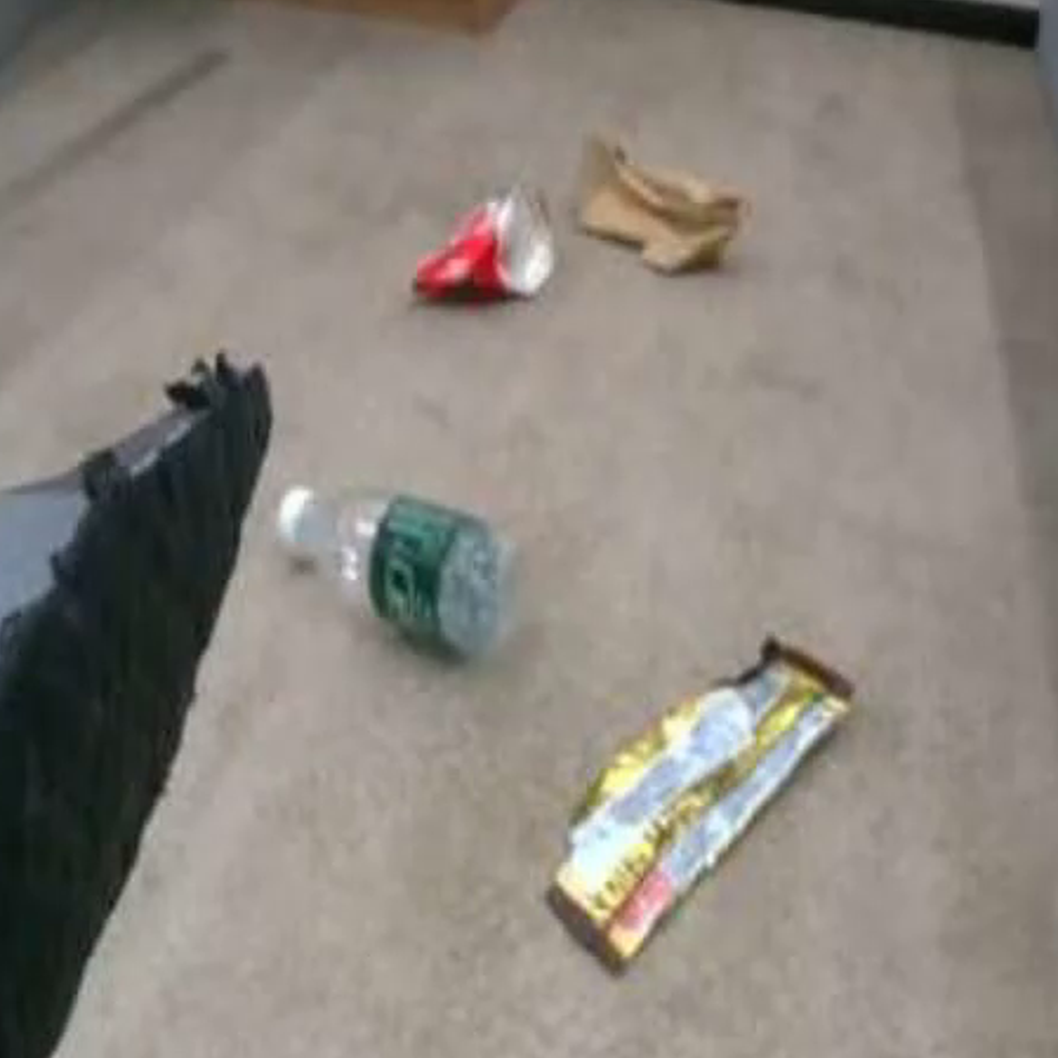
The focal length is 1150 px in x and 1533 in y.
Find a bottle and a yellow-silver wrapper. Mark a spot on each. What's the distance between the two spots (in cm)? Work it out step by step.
Bottle: pixel (427, 566), depth ≈ 66.1 cm
Yellow-silver wrapper: pixel (686, 790), depth ≈ 61.8 cm
Gap across the image ≈ 17.1 cm
Depth gap = 66.1 - 61.8 = 4.3 cm
Straight-line distance = √(gap across the image² + depth gap²) = √(17.1² + 4.3²) = 17.6 cm
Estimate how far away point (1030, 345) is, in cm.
106.3
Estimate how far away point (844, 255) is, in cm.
118.2
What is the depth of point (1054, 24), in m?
1.584
